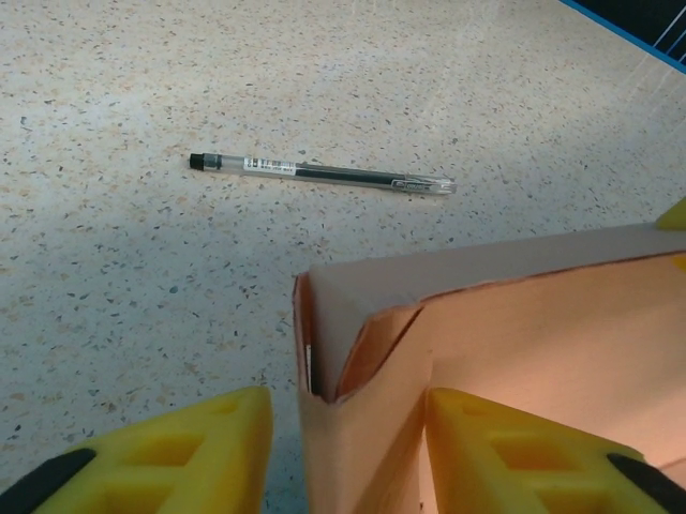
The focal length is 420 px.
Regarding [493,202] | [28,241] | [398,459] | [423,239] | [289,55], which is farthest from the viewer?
[289,55]

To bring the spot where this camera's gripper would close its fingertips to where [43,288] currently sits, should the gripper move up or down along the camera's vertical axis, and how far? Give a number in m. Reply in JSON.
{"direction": "up", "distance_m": 0.022}

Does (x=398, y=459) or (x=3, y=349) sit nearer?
(x=398, y=459)

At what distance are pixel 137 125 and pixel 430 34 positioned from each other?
0.926 feet

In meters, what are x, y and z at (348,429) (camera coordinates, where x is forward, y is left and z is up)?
(0.072, -0.001, -0.030)

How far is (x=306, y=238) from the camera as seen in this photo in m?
0.199

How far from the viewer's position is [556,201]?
0.867 feet

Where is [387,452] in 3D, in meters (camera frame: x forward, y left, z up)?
(0.082, -0.009, -0.039)

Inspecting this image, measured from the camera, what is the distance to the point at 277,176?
0.217 metres

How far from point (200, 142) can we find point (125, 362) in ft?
0.411

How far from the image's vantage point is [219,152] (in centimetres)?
22.2

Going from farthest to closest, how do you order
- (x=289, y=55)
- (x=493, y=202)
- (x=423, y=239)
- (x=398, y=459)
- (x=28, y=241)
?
(x=289, y=55)
(x=493, y=202)
(x=423, y=239)
(x=28, y=241)
(x=398, y=459)

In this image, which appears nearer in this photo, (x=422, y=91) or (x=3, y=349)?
(x=3, y=349)

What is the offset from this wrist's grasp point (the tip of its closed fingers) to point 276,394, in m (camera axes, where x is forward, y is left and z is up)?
(0.058, 0.026, -0.016)

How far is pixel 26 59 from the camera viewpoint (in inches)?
9.16

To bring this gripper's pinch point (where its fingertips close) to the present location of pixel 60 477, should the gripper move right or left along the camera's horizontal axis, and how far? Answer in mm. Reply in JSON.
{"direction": "left", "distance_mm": 40}

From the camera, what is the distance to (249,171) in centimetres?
21.3

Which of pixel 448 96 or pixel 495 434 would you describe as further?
pixel 448 96

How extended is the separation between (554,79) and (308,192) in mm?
299

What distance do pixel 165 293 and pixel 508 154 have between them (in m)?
0.236

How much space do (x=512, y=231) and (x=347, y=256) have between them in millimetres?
103

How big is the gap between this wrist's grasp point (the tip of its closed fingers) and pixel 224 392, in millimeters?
73

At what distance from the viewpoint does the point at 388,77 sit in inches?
12.36

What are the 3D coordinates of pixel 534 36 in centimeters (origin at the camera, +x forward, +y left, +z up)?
(44.0, -20.4, 23.4)

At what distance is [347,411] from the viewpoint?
0.229 feet

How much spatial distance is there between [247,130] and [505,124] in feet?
0.630

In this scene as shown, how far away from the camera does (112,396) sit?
138mm
